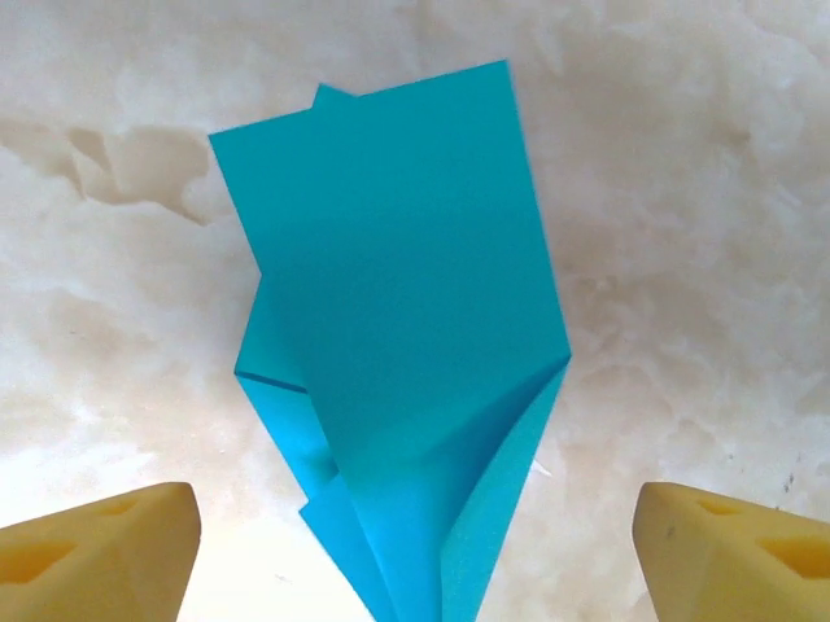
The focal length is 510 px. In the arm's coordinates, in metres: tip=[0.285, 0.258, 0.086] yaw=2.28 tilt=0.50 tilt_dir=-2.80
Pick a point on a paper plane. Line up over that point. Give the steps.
Paper plane: at (415, 351)
Where the gripper would land: (385, 449)
Error right in the image ≈ 0.009 m
Error up in the image ≈ 0.025 m
Image right, in the arm's axes = (cos(yaw), sin(yaw)) = (cos(2.28), sin(2.28)) = (-0.651, 0.759)
Image up, in the arm's axes = (-sin(yaw), cos(yaw)) = (-0.759, -0.651)
Move = error right · image right + error up · image up = 0.009 · (-0.651, 0.759) + 0.025 · (-0.759, -0.651) = (-0.025, -0.009) m
New position = tip + move = (0.285, 0.258) + (-0.025, -0.009) = (0.260, 0.249) m
Distance to move = √((-0.025)² + (-0.009)²) = 0.027 m
Lined up before the move (within 0.02 m)? 0.027 ≥ 0.02, so no
